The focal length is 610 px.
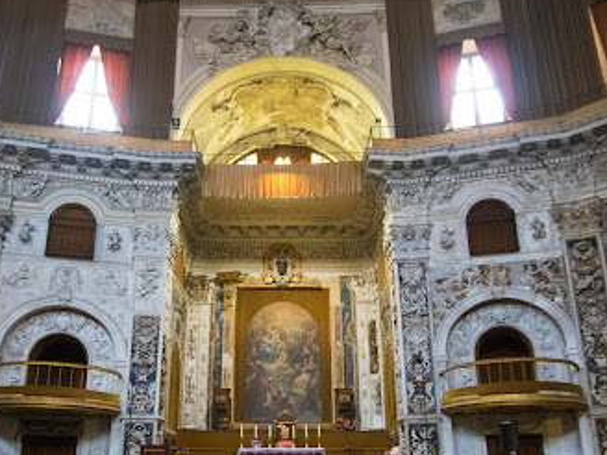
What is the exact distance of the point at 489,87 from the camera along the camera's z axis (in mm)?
17211

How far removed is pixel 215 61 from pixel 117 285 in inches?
286

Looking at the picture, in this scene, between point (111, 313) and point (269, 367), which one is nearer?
point (111, 313)

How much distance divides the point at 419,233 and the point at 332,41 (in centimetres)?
660

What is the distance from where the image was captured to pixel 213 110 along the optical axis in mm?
19171

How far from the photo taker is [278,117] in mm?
21479

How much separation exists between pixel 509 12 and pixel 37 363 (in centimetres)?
1498

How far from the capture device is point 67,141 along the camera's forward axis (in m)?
15.3

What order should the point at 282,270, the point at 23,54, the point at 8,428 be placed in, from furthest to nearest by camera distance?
the point at 282,270 > the point at 23,54 > the point at 8,428

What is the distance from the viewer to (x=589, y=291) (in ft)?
46.2

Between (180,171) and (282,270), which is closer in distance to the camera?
(180,171)

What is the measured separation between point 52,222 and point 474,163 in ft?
35.2

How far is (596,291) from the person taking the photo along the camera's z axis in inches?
552

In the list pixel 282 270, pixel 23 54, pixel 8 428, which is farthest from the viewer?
pixel 282 270

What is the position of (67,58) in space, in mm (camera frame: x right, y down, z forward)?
(-6471, -4591, 16951)

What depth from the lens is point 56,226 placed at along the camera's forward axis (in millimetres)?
15182

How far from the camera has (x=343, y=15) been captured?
1875 centimetres

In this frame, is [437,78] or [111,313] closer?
[111,313]

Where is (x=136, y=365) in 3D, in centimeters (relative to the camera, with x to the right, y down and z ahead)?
(-398, 328, 1413)

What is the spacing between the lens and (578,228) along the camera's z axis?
14622mm

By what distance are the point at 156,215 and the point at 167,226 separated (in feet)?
1.37

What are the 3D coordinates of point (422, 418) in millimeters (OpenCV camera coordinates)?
(2739, 4424, 13842)

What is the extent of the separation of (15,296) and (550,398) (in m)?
12.2
